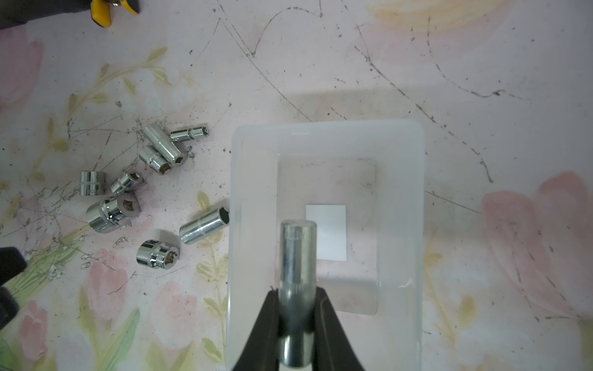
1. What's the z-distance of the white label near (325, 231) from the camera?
About 186 mm.
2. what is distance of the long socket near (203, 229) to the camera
About 200 mm.
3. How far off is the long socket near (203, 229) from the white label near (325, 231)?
About 116 mm.
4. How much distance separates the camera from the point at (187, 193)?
About 220 mm.
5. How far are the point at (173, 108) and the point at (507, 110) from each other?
About 305 mm.
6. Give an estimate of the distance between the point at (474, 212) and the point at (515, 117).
About 75 mm.
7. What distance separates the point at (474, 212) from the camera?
About 165 mm.
